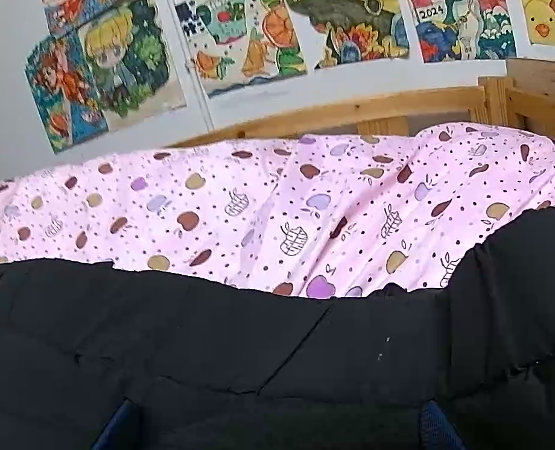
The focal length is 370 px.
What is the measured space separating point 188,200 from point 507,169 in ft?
0.908

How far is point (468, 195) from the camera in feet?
0.822

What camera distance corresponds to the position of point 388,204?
0.925 feet

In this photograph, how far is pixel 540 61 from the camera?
58.0 centimetres

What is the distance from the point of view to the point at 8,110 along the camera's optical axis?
39.67 inches

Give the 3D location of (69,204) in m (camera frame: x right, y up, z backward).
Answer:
(-0.229, 0.032, -0.371)

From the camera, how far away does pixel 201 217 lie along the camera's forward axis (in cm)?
32.5

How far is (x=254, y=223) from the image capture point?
0.999 feet

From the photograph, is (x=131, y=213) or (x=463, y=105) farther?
(x=463, y=105)

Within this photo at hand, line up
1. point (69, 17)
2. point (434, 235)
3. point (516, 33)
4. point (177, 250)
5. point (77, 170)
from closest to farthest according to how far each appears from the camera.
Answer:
point (434, 235) < point (177, 250) < point (77, 170) < point (516, 33) < point (69, 17)

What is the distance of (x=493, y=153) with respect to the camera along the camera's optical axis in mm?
287

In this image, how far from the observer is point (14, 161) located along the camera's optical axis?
1092 mm

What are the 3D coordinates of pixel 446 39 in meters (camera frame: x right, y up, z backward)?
(0.394, 0.469, -0.762)

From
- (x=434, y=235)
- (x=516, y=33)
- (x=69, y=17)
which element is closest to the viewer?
(x=434, y=235)

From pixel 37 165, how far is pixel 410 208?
4.057 feet

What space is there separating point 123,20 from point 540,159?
99.4cm

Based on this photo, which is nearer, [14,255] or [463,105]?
[14,255]

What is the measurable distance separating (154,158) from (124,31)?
71.2 cm

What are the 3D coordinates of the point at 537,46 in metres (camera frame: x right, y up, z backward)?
(0.644, 0.500, -0.705)

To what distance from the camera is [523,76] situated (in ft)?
2.111

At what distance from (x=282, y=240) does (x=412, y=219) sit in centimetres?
9.7

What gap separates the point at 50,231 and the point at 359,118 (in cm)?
69.3
